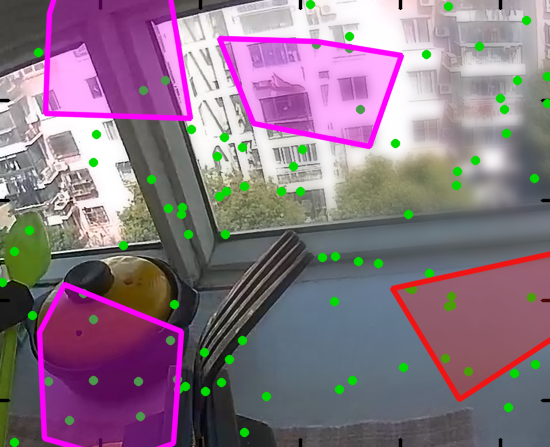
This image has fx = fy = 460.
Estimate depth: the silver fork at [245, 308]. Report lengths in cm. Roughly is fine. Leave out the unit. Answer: 11
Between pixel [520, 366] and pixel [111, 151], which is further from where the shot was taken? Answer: pixel [111, 151]
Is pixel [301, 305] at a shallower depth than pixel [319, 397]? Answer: no
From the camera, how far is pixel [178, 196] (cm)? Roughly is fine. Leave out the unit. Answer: 52
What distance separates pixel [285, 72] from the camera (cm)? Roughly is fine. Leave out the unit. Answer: 47
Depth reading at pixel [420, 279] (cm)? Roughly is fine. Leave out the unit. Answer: 51
